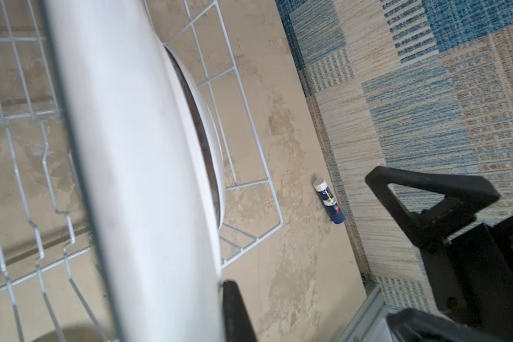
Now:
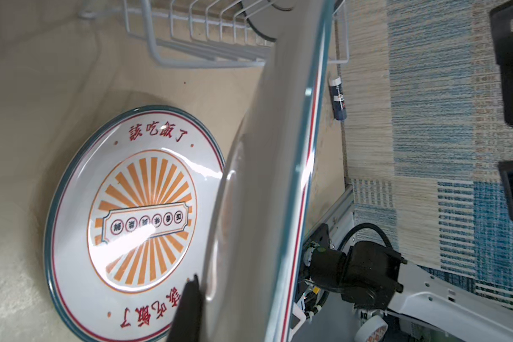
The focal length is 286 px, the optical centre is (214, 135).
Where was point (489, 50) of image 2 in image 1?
[489, 134]
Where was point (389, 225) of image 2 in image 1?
hidden
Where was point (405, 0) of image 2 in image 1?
[381, 86]
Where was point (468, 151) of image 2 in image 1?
hidden
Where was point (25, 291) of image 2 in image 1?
out of view
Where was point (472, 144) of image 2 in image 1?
hidden
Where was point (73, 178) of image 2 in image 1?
out of view
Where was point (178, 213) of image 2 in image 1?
out of view
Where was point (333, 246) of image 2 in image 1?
out of view
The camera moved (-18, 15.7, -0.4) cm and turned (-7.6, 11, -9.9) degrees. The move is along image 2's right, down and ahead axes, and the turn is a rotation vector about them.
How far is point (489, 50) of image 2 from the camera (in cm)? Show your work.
Match in image 1: (489, 134)
Lens distortion: small
Without the rotation = (489, 134) rotated by (7.6, -11, 9.9) degrees = (399, 135)
Disparity in x = 399 − 489 = -90 px
Pixels from centre = 399 − 214 = 185 px
Depth = (focal length × move right − pixels from centre × move ahead) ÷ disparity = (286 × (-18) − 185 × (-0.4)) ÷ (-90) = (-5148 − (-74)) ÷ (-90) = -5074 ÷ (-90) = 56.4 cm
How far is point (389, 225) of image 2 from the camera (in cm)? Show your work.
Match in image 1: hidden, so can't triangulate
Depth by eye ≈ 73.2 cm
